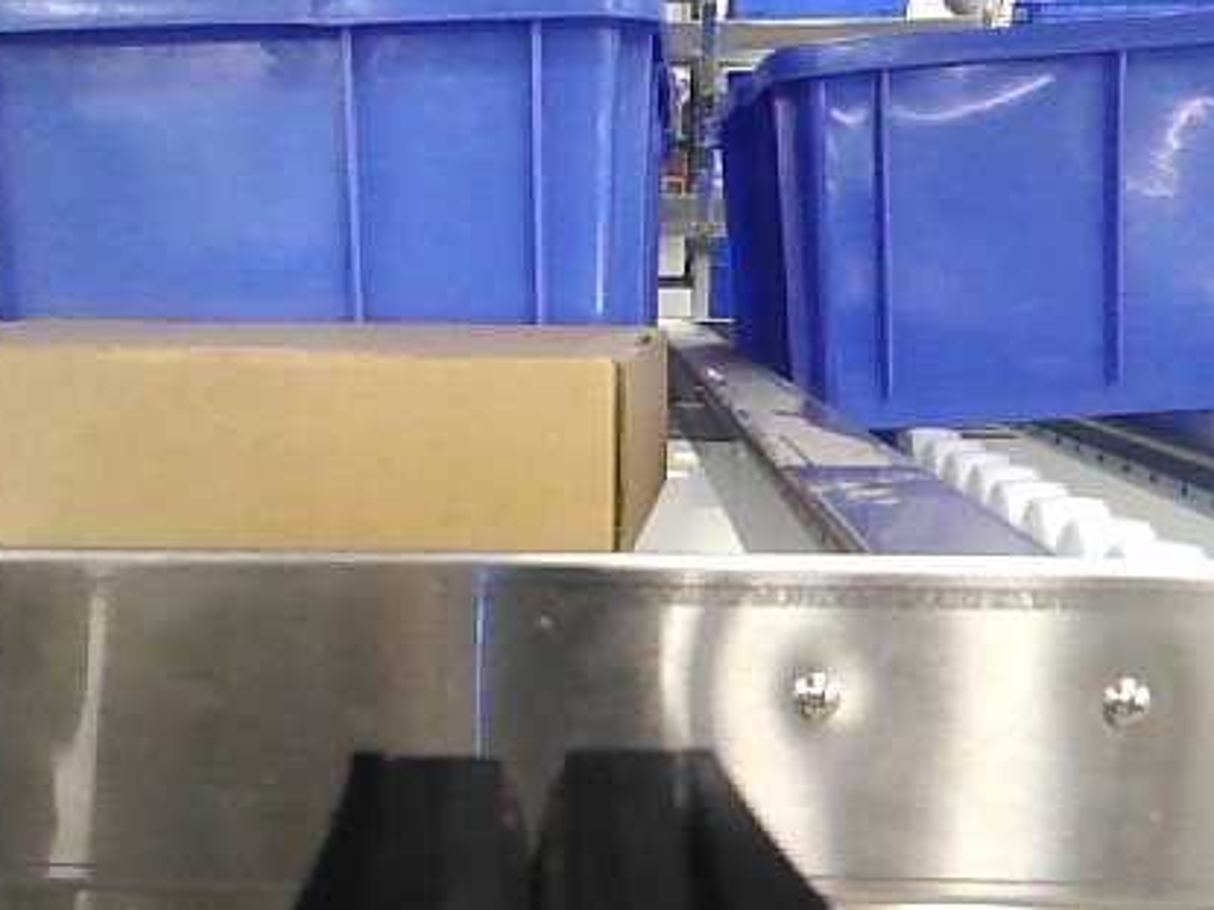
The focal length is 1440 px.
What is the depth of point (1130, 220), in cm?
63.9
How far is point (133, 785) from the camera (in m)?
0.291
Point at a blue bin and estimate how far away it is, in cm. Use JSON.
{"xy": [1177, 212], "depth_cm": 63.8}
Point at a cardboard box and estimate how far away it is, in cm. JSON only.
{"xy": [59, 431], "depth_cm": 38.9}
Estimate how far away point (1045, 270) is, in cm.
64.5
